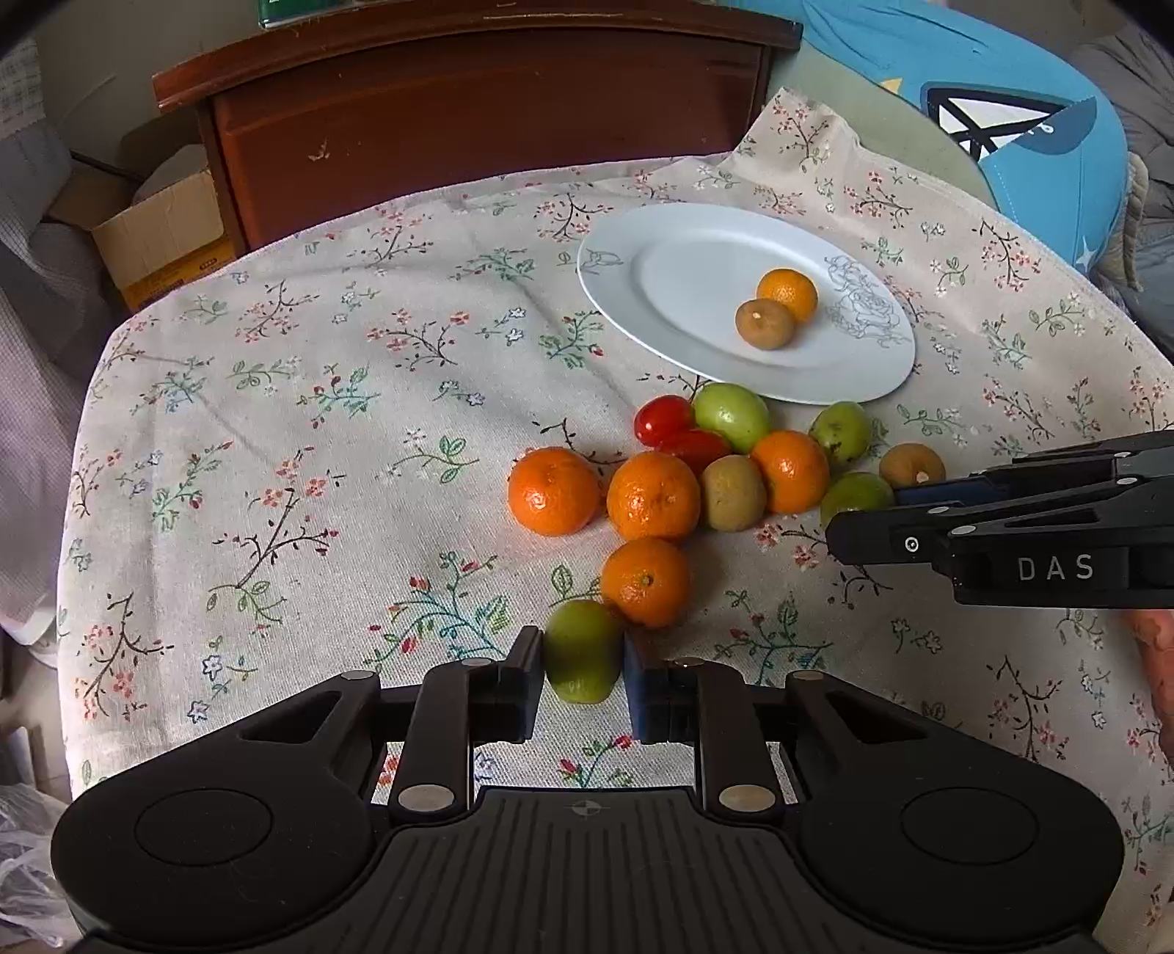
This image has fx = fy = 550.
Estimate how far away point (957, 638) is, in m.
0.176
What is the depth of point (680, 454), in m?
0.205
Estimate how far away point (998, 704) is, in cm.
15.7
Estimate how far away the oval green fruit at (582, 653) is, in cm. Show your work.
True size ≈ 2.9 cm
Endpoints: (579, 704), (586, 599)
Size in pixels = √((586 - 579)² + (704 - 599)²) = 105 px
Distance from the camera = focal length · true size / size in pixels = 550 · 2.9 / 105 = 15.2 cm
